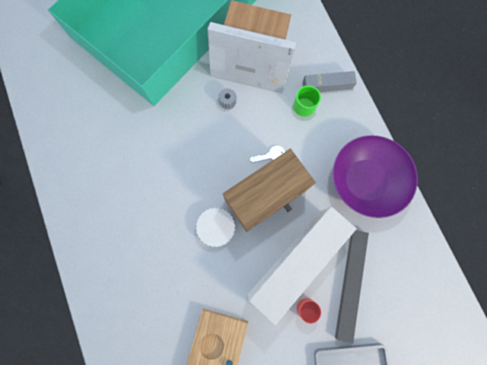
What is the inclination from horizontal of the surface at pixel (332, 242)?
0°.
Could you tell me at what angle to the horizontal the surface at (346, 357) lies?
0°.
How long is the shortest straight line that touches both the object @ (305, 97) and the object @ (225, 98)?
3.8 in.
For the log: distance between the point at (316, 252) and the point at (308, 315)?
4.2 in.
